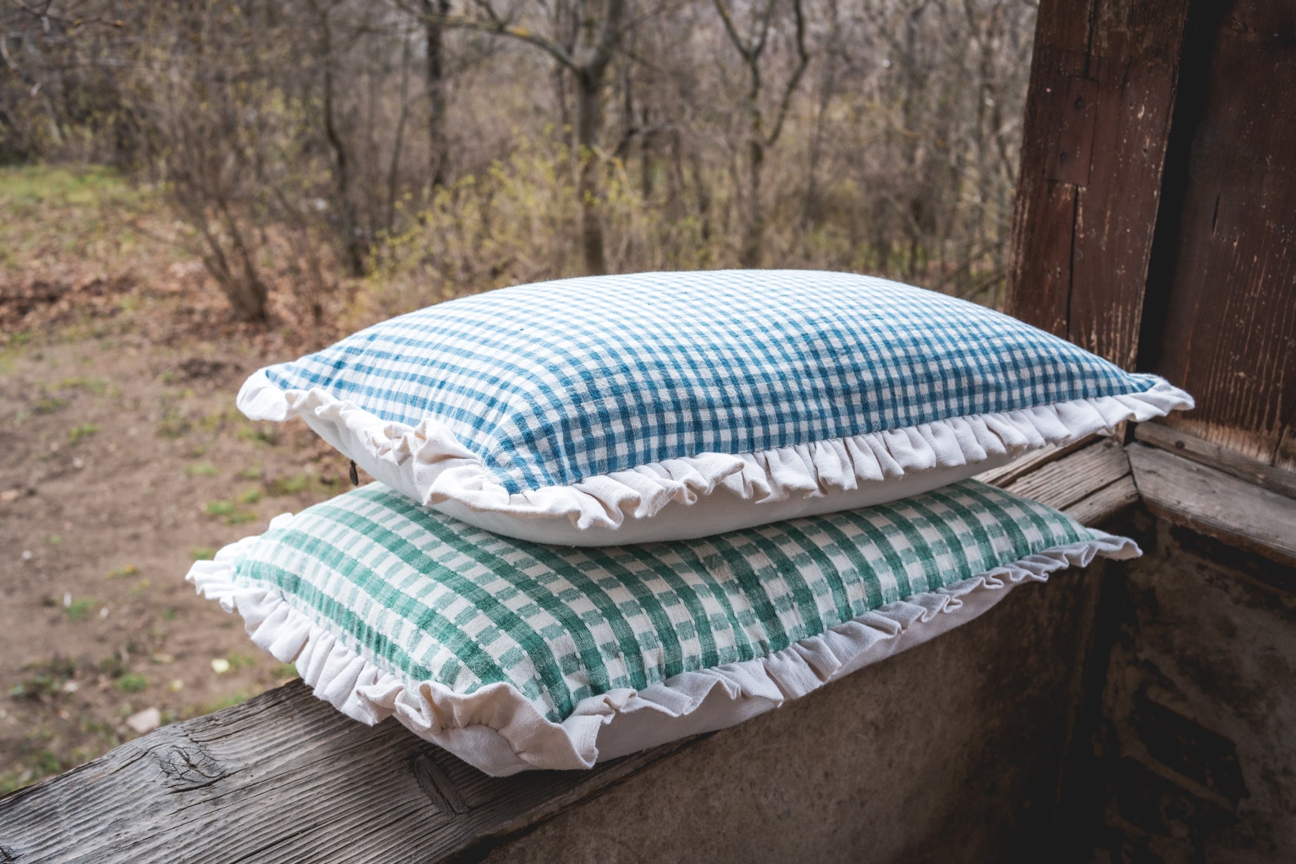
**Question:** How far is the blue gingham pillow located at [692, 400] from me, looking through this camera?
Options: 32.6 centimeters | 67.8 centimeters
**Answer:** 67.8 centimeters

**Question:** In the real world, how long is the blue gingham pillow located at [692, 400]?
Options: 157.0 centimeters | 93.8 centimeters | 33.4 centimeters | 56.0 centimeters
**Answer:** 56.0 centimeters

